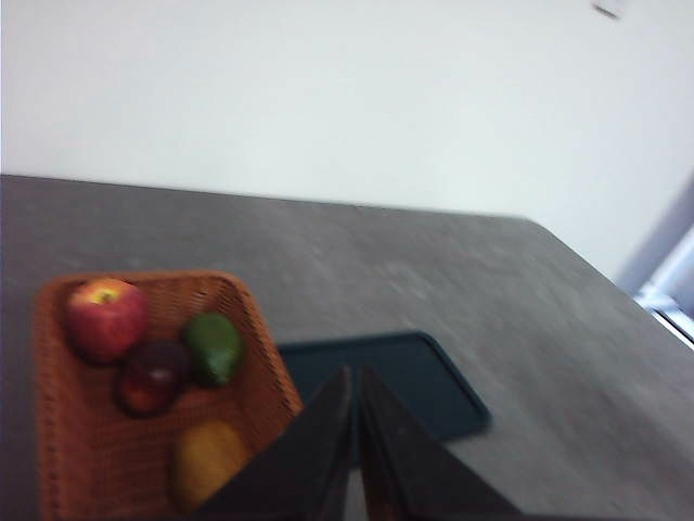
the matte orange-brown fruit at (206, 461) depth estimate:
37.0 centimetres
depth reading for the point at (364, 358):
60.7 centimetres
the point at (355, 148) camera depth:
89.0 centimetres
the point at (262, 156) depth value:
82.3 centimetres
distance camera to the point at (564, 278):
102.0 centimetres
